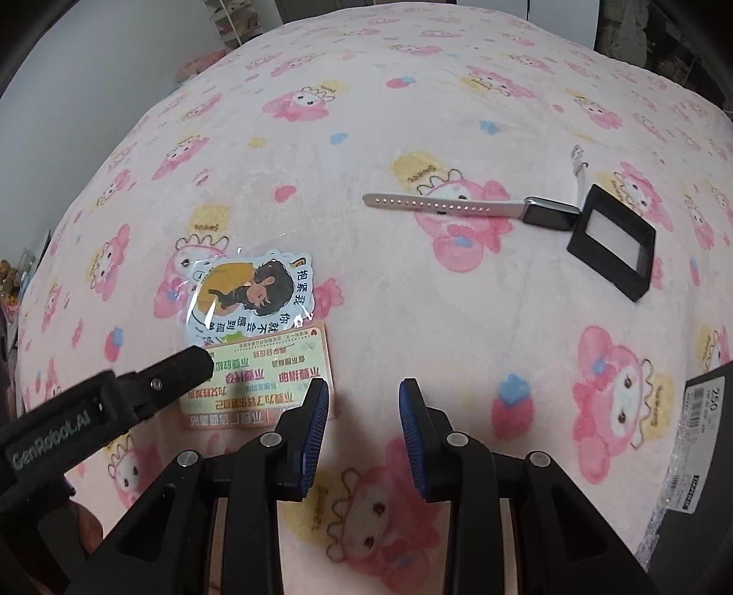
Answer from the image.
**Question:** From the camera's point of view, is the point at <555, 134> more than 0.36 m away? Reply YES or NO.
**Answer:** NO

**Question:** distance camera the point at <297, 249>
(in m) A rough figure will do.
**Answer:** approx. 0.18 m

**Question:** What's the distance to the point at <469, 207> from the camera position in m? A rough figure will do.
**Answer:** approx. 0.17 m

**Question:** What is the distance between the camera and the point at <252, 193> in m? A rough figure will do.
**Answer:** approx. 0.20 m

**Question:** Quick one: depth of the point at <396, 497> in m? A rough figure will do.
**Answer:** approx. 0.12 m

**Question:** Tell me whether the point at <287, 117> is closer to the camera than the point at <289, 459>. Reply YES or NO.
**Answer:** NO

